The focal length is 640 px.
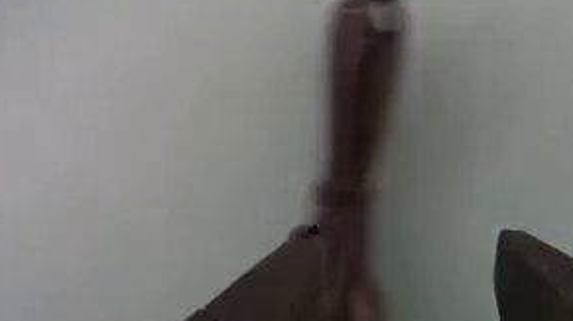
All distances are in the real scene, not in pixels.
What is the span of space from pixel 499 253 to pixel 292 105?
0.106m

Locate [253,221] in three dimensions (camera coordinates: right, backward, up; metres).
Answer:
(-0.009, -0.195, -0.018)

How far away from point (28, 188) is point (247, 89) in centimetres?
8.0

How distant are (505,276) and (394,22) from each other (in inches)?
3.92

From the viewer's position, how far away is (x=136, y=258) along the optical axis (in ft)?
0.667

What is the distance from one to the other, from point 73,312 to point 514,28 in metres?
0.160

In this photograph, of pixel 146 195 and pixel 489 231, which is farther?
pixel 146 195

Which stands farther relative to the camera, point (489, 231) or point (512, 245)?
point (489, 231)

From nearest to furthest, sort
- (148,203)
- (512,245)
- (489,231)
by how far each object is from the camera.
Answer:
(512,245) → (489,231) → (148,203)

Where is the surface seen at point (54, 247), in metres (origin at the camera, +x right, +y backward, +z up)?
(-0.073, -0.212, -0.027)

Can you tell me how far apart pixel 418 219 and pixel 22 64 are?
0.475 ft

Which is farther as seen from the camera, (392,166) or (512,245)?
(392,166)

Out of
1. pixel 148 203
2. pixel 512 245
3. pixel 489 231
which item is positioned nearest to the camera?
pixel 512 245

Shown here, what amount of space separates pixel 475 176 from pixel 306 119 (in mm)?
54

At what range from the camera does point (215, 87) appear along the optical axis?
0.206 m

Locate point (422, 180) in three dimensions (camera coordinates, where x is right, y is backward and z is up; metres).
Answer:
(0.040, -0.182, -0.006)

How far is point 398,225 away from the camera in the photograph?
182 mm

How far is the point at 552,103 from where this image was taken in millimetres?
175

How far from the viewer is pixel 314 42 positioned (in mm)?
199

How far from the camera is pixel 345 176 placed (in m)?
0.179

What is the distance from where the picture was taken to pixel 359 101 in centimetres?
17.9

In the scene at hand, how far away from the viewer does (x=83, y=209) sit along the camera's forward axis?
21.1 centimetres

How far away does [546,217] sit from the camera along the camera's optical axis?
17.0cm
